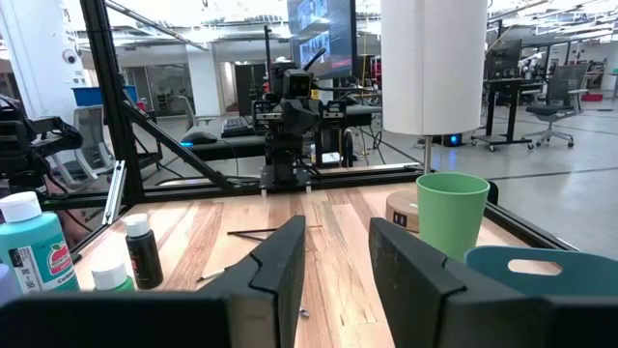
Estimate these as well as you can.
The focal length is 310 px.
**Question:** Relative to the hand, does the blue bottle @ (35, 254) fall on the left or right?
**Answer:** left

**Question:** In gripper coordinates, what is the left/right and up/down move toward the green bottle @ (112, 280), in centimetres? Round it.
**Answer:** left: 20, down: 14

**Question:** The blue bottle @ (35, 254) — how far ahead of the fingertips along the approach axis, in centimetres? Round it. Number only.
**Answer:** 16

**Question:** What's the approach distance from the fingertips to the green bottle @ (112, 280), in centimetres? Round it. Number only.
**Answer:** 14

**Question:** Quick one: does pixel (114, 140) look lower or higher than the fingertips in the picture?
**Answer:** higher

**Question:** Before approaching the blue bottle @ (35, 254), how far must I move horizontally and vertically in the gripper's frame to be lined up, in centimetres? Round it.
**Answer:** left: 28, down: 12

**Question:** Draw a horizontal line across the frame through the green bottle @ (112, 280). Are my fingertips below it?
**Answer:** no

